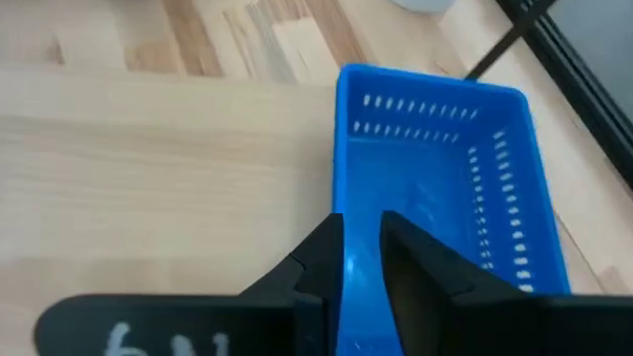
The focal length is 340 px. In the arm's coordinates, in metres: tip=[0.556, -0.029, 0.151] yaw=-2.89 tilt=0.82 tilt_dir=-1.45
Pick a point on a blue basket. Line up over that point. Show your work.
Blue basket: at (441, 178)
Going straight down, the gripper lands at: (320, 277)
Error right in the picture ~ 0.085 m
Error up in the picture ~ 0.069 m
Picture right, in the arm's axes = (cos(yaw), sin(yaw)) = (cos(-2.89), sin(-2.89)) = (-0.969, -0.249)
Picture up, in the arm's axes = (-sin(yaw), cos(yaw)) = (0.249, -0.969)
Move = error right * picture right + error up * picture up = 0.085 * (-0.969, -0.249) + 0.069 * (0.249, -0.969) = (-0.065, -0.088) m
New position = tip + move = (0.556, -0.029) + (-0.065, -0.088) = (0.491, -0.117) m
Distance to move = sqrt((-0.065)**2 + (-0.088)**2) = 0.109 m
Lined up before moving (within 0.02 m)? 0.109 >= 0.02, so no
